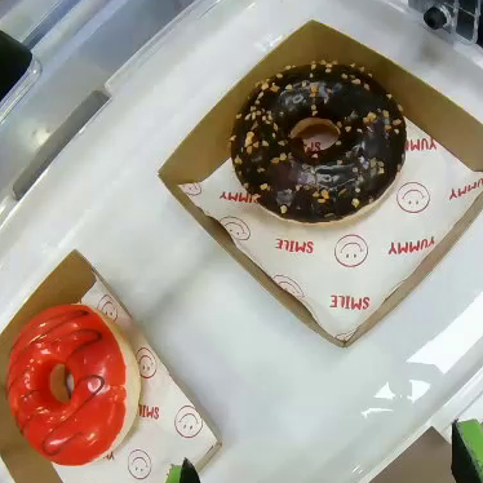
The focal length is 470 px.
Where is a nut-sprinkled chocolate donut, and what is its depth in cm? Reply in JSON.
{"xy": [310, 187], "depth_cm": 22.4}
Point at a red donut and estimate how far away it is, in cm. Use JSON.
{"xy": [78, 430], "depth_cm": 24.0}
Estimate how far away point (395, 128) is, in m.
0.224
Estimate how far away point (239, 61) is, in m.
0.278
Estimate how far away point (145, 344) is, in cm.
25.0
